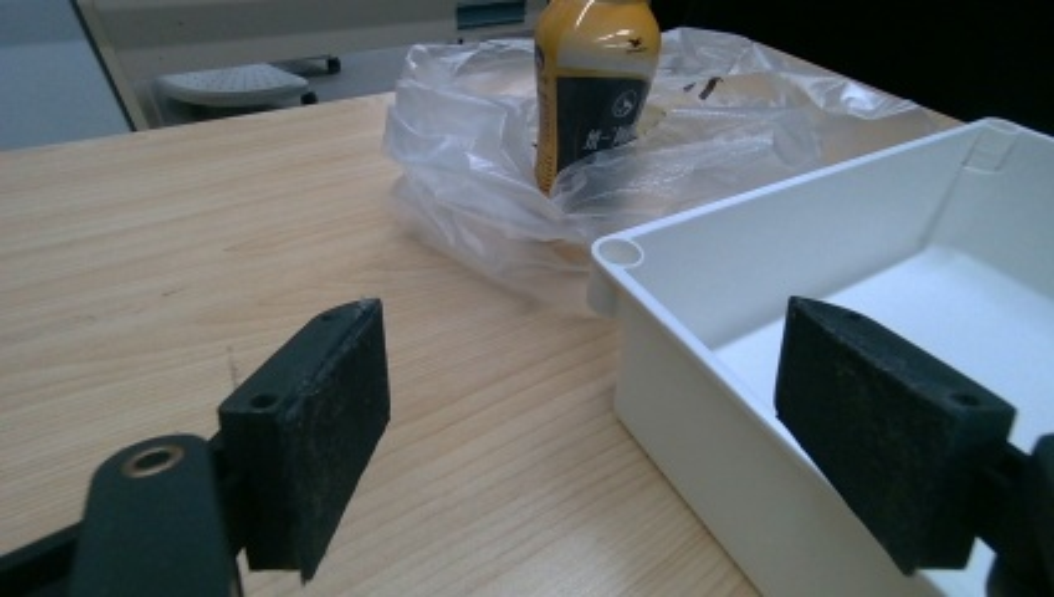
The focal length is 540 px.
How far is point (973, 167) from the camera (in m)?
0.318
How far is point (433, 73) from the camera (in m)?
0.309
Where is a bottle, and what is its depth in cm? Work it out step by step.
Position in the image: (592, 85)
Endpoints: (538, 97), (647, 97)
Apparent size = 647 − 538 = 109 px
True size ≈ 5.1 cm
Distance from the camera = focal length × true size ÷ apparent size = 540 × 5.1 ÷ 109 = 25.3 cm
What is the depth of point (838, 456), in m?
0.085
